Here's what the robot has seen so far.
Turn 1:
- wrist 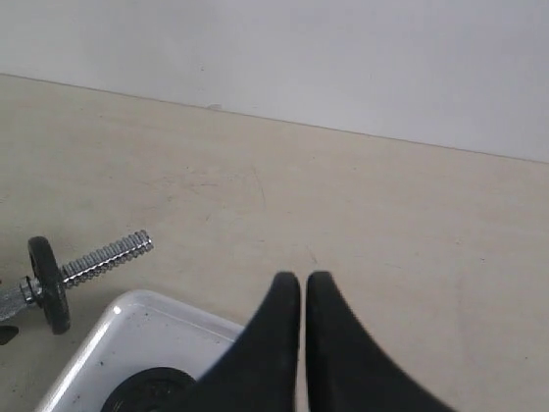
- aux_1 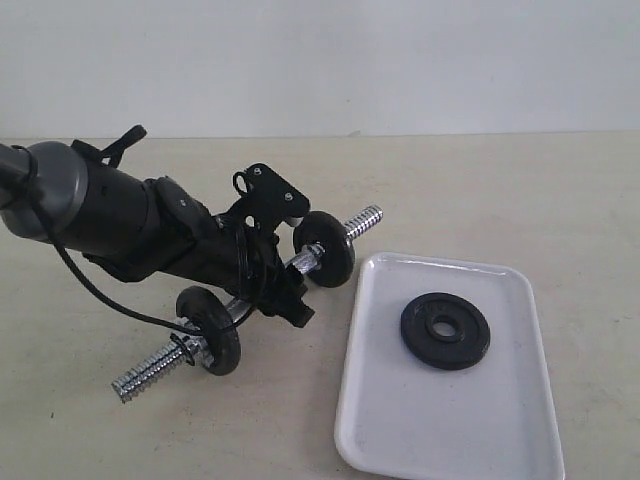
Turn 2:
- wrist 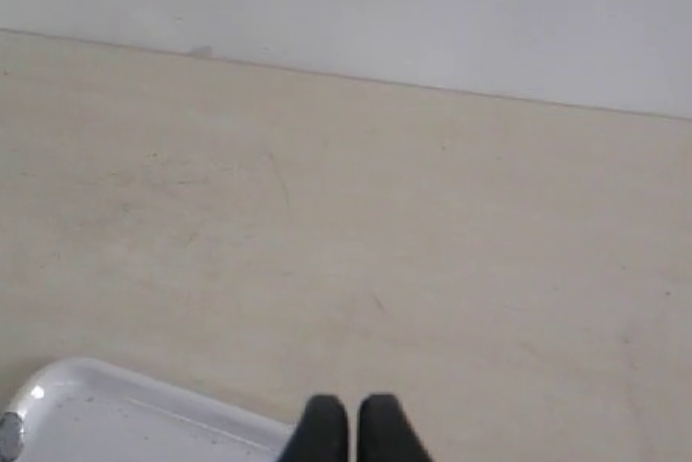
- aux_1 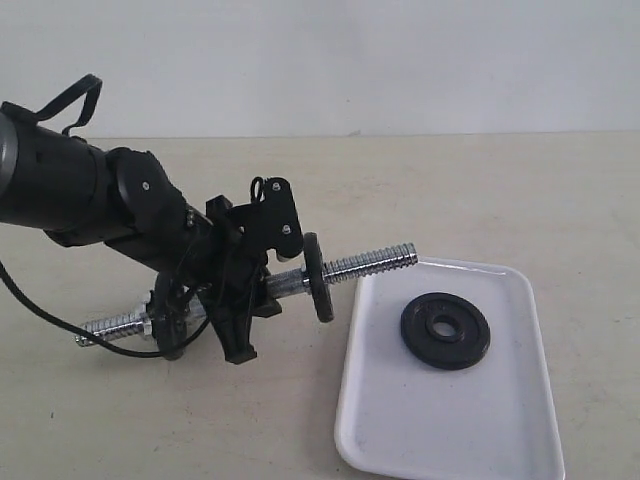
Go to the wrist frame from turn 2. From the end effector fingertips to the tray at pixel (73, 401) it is 0.369 m.
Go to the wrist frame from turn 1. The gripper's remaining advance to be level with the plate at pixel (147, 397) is 0.227 m.
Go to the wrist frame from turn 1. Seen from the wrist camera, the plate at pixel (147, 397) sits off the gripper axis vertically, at 0.255 m down.
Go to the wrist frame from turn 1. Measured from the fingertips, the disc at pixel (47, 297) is 0.351 m away.
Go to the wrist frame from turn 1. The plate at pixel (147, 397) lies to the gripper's left.
